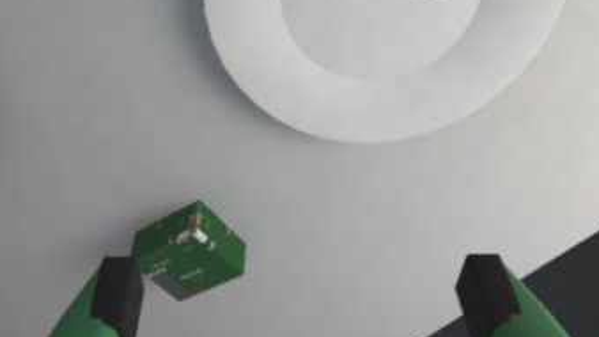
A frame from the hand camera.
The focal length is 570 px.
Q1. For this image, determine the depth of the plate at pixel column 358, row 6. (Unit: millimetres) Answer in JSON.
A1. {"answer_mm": 371}

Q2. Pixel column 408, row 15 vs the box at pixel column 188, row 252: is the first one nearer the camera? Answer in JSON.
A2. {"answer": true}

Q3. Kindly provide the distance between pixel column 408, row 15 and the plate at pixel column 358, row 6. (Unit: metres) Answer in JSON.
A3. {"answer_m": 0.033}

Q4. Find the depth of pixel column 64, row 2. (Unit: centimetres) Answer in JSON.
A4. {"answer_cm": 36.7}

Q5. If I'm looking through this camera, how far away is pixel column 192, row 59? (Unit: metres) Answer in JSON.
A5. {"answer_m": 0.397}

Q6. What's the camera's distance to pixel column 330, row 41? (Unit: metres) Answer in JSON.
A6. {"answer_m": 0.387}

